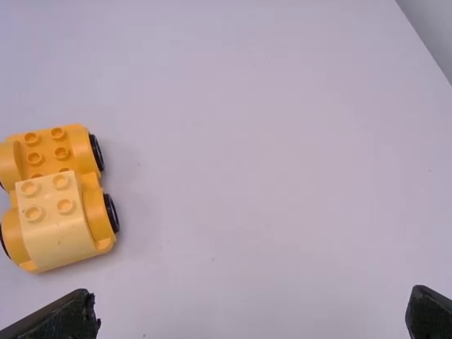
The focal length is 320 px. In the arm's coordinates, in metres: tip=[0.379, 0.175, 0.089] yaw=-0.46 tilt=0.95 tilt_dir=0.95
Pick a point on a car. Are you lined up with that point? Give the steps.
Car: pixel (54, 196)
Where the gripper would land if lowered straight down: (211, 332)
Error right in the picture ≈ -0.095 m
Error up in the picture ≈ 0.067 m
Picture right, in the arm's axes = (cos(yaw), sin(yaw)) = (cos(-0.46), sin(-0.46)) = (0.896, -0.444)
Picture up, in the arm's axes = (-sin(yaw), cos(yaw)) = (0.444, 0.896)
Move = error right · picture right + error up · picture up = -0.095 · (0.896, -0.444) + 0.067 · (0.444, 0.896) = (-0.055, 0.102) m
Goal = tip + move = (0.379, 0.175) + (-0.055, 0.102) = (0.324, 0.277) m
Distance to move = √((-0.055)² + 0.102²) = 0.116 m
Lined up (within 0.02 m)? 0.116 ≥ 0.02, so no
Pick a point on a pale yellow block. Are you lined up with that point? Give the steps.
Pale yellow block: pixel (58, 222)
Where the gripper would land if lowered straight down: (211, 332)
Error right in the picture ≈ -0.091 m
Error up in the picture ≈ 0.052 m
Picture right, in the arm's axes = (cos(yaw), sin(yaw)) = (cos(-0.46), sin(-0.46)) = (0.896, -0.444)
Picture up, in the arm's axes = (-sin(yaw), cos(yaw)) = (0.444, 0.896)
Move = error right · picture right + error up · picture up = -0.091 · (0.896, -0.444) + 0.052 · (0.444, 0.896) = (-0.058, 0.087) m
Goal = tip + move = (0.379, 0.175) + (-0.058, 0.087) = (0.321, 0.262) m
Distance to move = √((-0.058)² + 0.087²) = 0.105 m
Lined up (within 0.02 m)? 0.105 ≥ 0.02, so no
